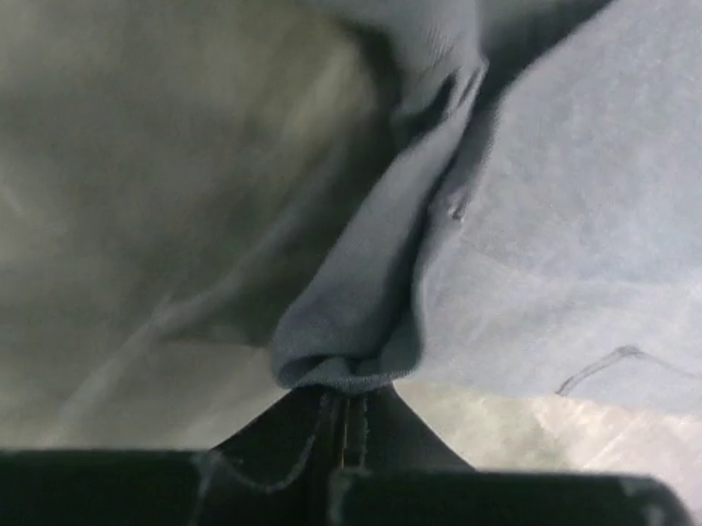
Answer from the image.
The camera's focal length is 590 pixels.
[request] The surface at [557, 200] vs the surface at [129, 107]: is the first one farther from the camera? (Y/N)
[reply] Y
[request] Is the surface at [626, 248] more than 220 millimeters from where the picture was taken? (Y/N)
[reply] N
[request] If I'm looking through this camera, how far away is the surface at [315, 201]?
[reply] approximately 120 millimeters
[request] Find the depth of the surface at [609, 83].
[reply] approximately 135 millimeters
